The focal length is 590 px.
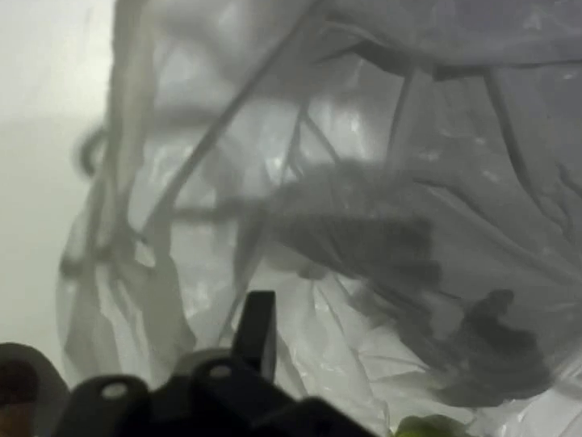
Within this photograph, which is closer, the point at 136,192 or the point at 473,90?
the point at 136,192

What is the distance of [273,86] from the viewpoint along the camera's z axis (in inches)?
6.86

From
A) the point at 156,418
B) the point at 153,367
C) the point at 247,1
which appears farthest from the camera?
the point at 153,367

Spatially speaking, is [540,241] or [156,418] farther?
[540,241]

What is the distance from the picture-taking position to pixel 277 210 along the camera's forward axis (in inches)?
7.75

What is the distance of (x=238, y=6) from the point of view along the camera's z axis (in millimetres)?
151

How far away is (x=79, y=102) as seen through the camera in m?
0.201

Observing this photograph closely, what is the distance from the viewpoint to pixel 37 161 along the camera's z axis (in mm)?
208

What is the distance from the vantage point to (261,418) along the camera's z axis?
0.311ft

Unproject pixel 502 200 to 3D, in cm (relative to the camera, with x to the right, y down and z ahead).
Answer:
(7.4, -0.6, 20.4)

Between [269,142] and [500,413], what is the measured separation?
14.3cm

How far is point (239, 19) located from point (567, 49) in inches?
4.15

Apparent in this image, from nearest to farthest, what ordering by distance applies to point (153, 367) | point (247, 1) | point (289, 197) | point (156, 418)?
point (156, 418)
point (247, 1)
point (153, 367)
point (289, 197)

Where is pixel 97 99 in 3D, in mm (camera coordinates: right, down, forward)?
(-63, -39, 200)

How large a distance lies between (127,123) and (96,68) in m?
0.052

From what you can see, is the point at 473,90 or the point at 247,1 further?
the point at 473,90

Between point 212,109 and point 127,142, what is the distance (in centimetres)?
2.4

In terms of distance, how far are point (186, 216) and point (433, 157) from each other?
85 mm

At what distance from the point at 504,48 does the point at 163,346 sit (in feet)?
0.460

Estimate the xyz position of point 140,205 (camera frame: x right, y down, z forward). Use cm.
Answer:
(-4.1, -0.3, 16.4)

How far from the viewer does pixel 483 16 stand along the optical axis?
179 mm

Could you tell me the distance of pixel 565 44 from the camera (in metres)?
0.184

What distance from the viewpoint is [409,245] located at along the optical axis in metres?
0.209
